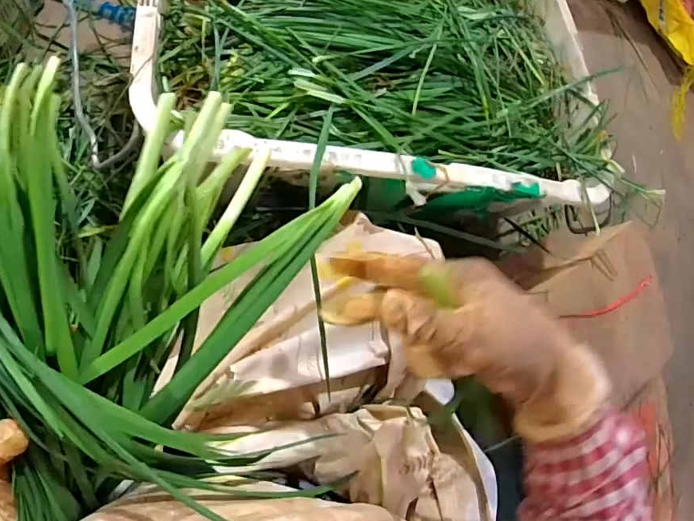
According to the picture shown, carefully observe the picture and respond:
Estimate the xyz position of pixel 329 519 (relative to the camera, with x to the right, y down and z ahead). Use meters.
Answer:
(-0.001, 0.142, 0.247)

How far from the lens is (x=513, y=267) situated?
847 mm

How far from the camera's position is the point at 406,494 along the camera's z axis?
38.2 cm

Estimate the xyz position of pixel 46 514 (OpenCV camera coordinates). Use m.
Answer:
(-0.176, 0.163, 0.234)

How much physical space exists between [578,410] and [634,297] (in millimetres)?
581

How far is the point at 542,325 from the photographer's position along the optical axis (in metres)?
0.26

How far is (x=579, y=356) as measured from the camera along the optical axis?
0.841ft

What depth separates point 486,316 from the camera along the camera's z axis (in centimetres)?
25.3

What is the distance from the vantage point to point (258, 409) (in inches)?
16.22

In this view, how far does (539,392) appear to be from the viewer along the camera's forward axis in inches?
10.12

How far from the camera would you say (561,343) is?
0.830ft

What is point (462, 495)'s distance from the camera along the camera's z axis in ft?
1.60

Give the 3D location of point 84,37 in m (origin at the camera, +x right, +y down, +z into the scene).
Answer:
(-0.473, -0.443, 0.776)
